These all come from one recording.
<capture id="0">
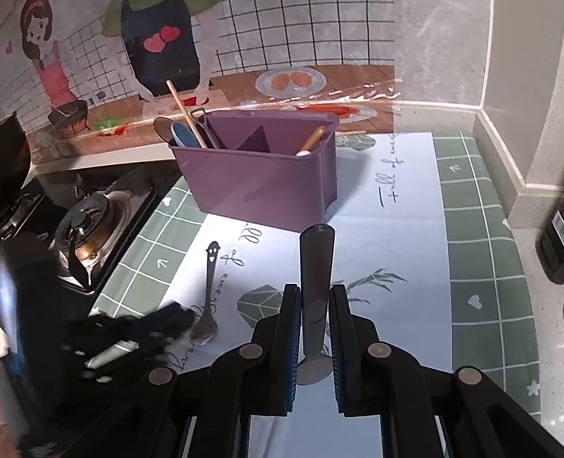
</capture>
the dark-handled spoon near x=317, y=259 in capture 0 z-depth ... 4.4 inches
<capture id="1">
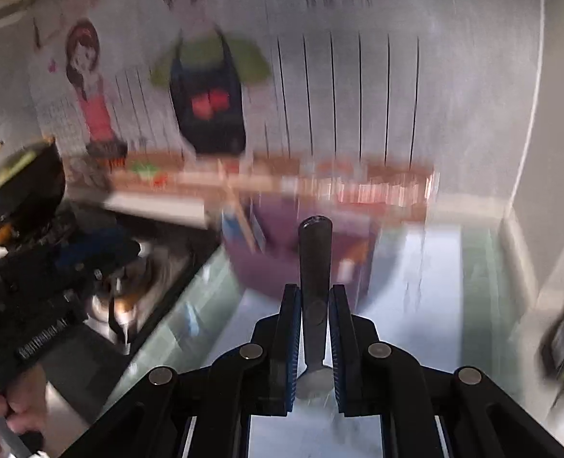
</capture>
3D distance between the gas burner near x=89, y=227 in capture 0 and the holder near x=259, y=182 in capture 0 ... 11.5 inches
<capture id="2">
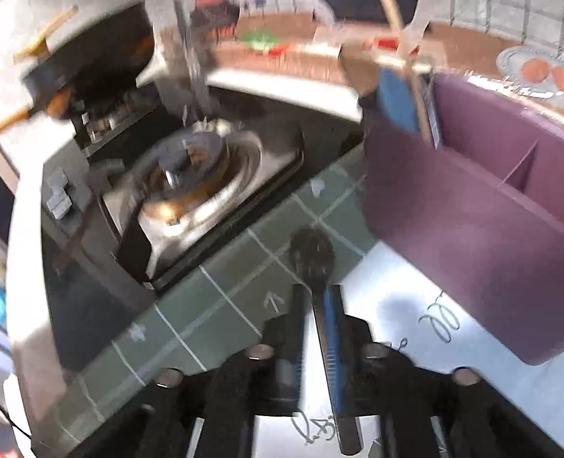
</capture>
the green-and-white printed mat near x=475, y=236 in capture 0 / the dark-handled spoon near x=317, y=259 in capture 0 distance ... 9.9 inches
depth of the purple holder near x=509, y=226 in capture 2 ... 4.1 inches
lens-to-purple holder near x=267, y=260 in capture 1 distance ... 13.7 inches
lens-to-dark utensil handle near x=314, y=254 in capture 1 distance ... 4.4 inches
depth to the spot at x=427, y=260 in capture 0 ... 10.9 inches
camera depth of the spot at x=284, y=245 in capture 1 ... 16.4 inches
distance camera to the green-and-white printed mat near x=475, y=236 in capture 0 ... 10.7 inches
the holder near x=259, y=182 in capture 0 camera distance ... 12.1 inches
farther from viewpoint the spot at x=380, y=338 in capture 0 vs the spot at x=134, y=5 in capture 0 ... the spot at x=134, y=5 in capture 0
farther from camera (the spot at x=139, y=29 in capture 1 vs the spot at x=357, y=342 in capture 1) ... the spot at x=139, y=29 in capture 1
